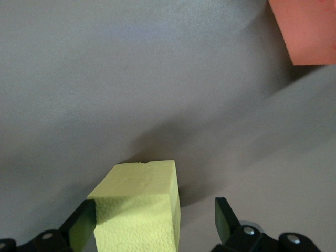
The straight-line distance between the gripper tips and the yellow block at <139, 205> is 3 centimeters.
